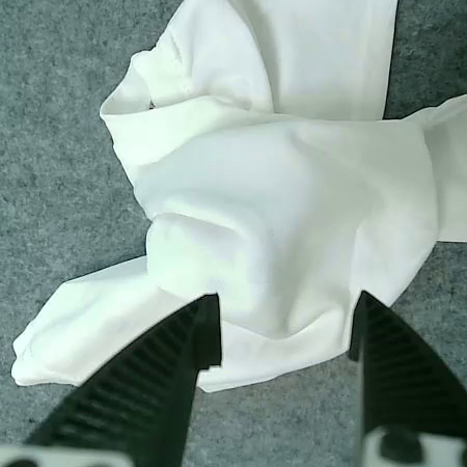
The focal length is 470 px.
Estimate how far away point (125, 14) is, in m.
0.27
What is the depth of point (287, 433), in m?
0.28
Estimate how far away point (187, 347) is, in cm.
10.9
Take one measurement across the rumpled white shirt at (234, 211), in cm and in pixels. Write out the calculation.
Real size ≈ 18.6 cm
Opposite edges: (145, 51), (319, 362)
Apparent size = √((319 − 145)² + (362 − 51)²) = 356 px
